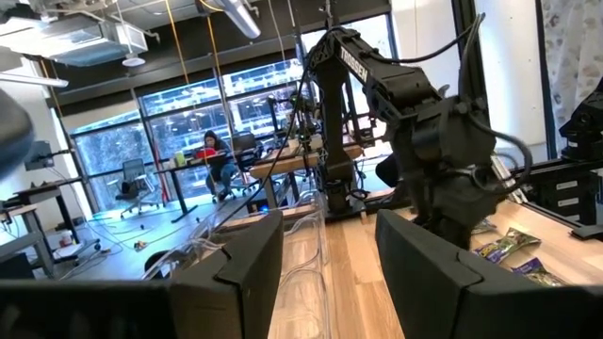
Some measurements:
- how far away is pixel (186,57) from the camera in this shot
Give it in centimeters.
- 426.2 centimeters
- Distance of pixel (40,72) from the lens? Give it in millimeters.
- 4101 millimeters
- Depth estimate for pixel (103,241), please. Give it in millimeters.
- 3819 millimeters
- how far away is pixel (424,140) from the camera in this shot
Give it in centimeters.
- 33.4 centimeters
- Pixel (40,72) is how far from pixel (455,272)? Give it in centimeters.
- 559.7 centimeters
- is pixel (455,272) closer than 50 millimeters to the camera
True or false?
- false
